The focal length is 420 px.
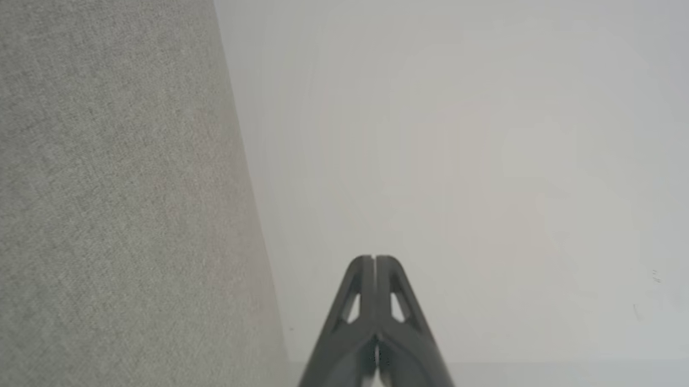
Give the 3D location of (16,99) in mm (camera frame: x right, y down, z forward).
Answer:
(-123, -35, 163)

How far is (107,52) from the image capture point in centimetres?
21.4

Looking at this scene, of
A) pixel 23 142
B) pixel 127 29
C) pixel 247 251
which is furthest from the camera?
pixel 247 251

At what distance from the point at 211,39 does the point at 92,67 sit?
16.1cm

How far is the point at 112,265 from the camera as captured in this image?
0.210m

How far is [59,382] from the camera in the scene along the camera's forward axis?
0.178 meters

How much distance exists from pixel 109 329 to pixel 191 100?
0.526 feet

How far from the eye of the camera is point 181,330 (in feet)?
0.897

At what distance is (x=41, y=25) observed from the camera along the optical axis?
17.5 centimetres

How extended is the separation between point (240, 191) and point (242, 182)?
1.1 centimetres

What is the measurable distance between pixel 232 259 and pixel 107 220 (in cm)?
16.2

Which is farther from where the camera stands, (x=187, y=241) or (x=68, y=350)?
(x=187, y=241)

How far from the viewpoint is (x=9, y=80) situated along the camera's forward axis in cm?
16.0

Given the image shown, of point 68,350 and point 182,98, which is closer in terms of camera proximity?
point 68,350

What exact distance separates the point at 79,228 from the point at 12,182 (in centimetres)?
3.7

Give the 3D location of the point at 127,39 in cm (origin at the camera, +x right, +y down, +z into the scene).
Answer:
(-11.6, -8.3, 23.1)

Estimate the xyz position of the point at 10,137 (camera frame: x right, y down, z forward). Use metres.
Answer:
(-0.123, -0.021, 0.160)

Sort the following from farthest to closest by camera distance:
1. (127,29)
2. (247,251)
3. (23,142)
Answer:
(247,251), (127,29), (23,142)

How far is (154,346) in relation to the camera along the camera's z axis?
24.3 centimetres

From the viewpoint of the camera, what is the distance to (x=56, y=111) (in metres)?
0.181

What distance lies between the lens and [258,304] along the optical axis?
1.423ft

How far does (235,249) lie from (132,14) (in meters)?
0.202

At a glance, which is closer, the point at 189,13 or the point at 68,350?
the point at 68,350
